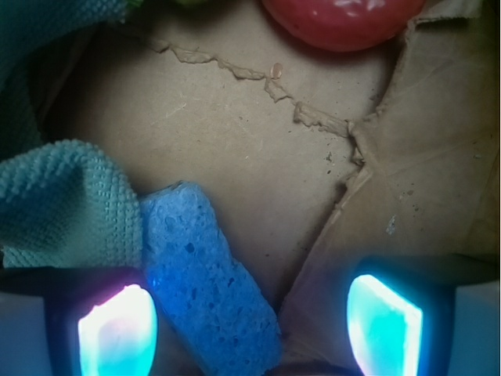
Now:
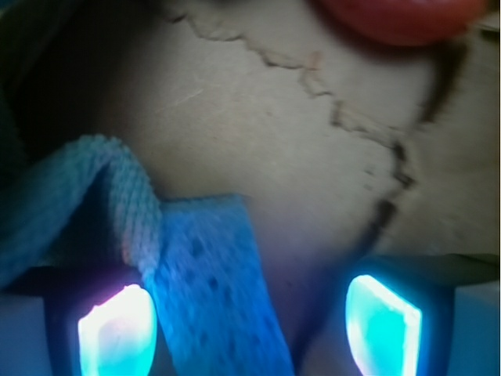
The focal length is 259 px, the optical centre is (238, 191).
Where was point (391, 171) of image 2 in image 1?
[347, 156]
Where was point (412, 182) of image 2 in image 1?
[364, 164]
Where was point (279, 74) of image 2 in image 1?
[247, 85]
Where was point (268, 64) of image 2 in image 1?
[237, 78]
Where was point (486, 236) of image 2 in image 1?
[444, 207]
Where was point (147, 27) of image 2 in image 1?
[140, 57]
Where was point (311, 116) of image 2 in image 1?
[275, 117]
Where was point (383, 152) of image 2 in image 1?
[339, 141]
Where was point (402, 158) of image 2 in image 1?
[356, 145]
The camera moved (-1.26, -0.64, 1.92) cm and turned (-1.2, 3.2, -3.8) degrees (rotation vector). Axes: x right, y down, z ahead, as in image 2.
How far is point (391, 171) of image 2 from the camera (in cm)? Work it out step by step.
In image 1: (347, 156)
Lens distortion: small
With the camera's turn undone = (347, 156) rotated by (1.2, -3.2, 3.8) degrees = (333, 158)
Shift in x = 333 - 391 = -58 px
Pixels from centre = 333 - 238 = 95 px
Depth = (focal length * move right - pixels from centre * move ahead) / shift = (259 * (-1.26) - 95 * 1.92) / (-58) = (-326.34 - 182.4) / (-58) = -508.74 / (-58) = 8.8 cm
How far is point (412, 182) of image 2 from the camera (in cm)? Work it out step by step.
In image 1: (364, 164)
Lens distortion: too large to triangulate
Estimated depth: about 8.3 cm
